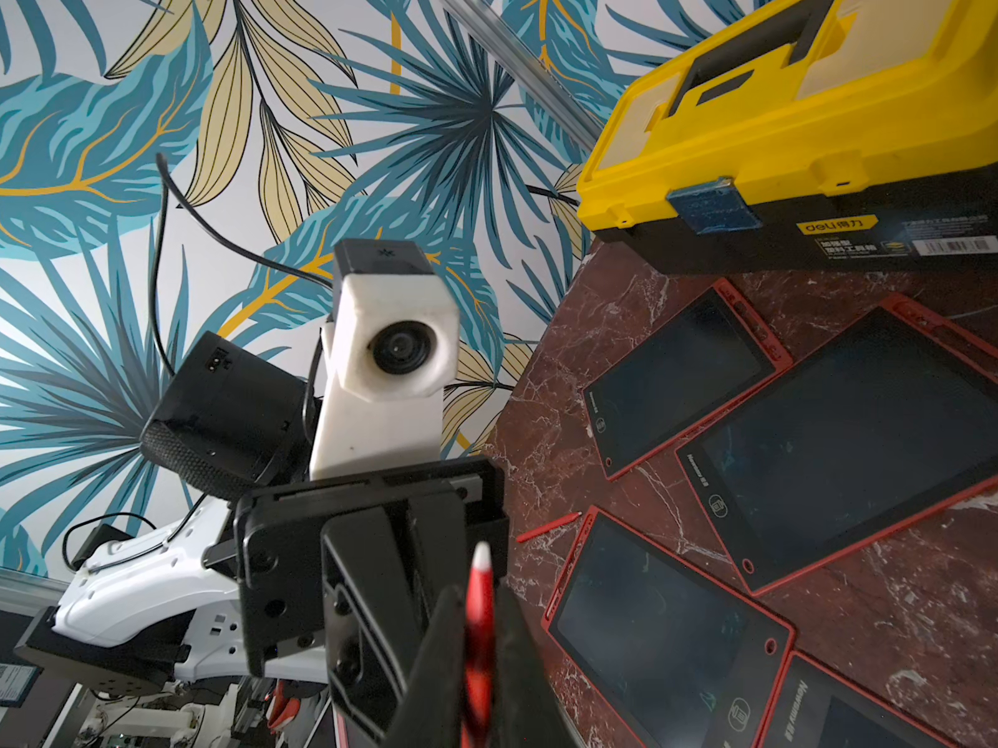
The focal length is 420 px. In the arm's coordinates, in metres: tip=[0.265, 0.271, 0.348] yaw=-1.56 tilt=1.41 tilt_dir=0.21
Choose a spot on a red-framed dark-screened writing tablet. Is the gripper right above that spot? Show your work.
Red-framed dark-screened writing tablet: pixel (681, 650)
Where the gripper would land: below the picture
Error right in the picture ≈ -0.122 m
Error up in the picture ≈ 0.088 m
Picture right, in the arm's axes = (cos(yaw), sin(yaw)) = (cos(-1.56), sin(-1.56)) = (0.011, -1.000)
Picture up, in the arm's axes = (-sin(yaw), cos(yaw)) = (1.000, 0.011)
Move = error right × picture right + error up × picture up = -0.122 × (0.011, -1.000) + 0.088 × (1.000, 0.011) = (0.087, 0.123) m
New position = tip + move = (0.265, 0.271) + (0.087, 0.123) = (0.352, 0.394) m
Distance to move = √(0.087² + 0.123²) = 0.151 m
Lined up (within 0.02 m)? 0.151 ≥ 0.02, so no
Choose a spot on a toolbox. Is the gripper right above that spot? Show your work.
Toolbox: pixel (856, 133)
Where the gripper would land: below the picture
Error right in the picture ≈ 0.176 m
Error up in the picture ≈ 0.249 m
Picture right, in the arm's axes = (cos(yaw), sin(yaw)) = (cos(-1.56), sin(-1.56)) = (0.011, -1.000)
Picture up, in the arm's axes = (-sin(yaw), cos(yaw)) = (1.000, 0.011)
Move = error right × picture right + error up × picture up = 0.176 × (0.011, -1.000) + 0.249 × (1.000, 0.011) = (0.251, -0.173) m
New position = tip + move = (0.265, 0.271) + (0.251, -0.173) = (0.516, 0.098) m
Distance to move = √(0.251² + (-0.173)²) = 0.305 m
Lined up (within 0.02 m)? 0.305 ≥ 0.02, so no
